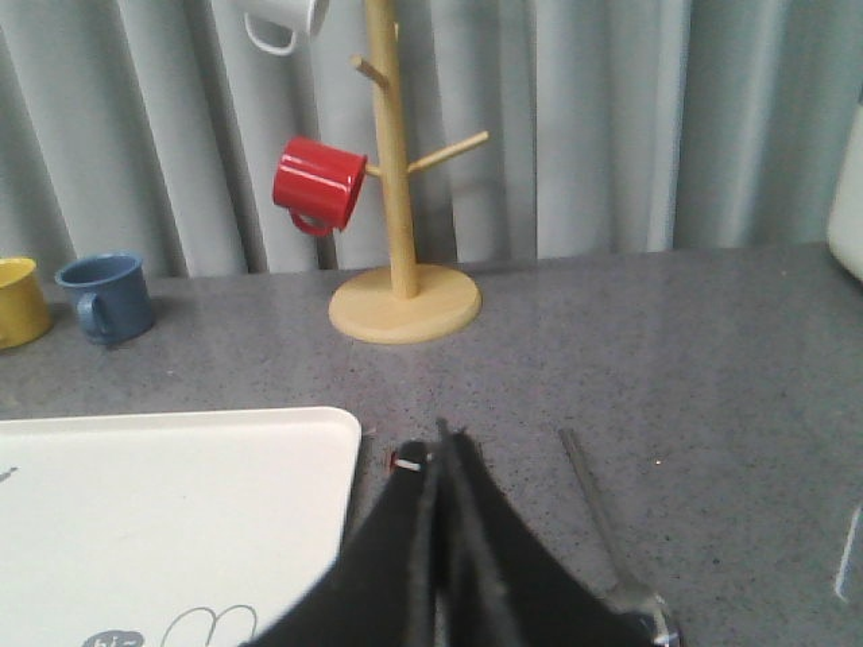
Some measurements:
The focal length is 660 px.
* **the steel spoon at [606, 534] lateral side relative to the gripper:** right
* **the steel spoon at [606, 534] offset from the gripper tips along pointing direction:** 21.9 centimeters
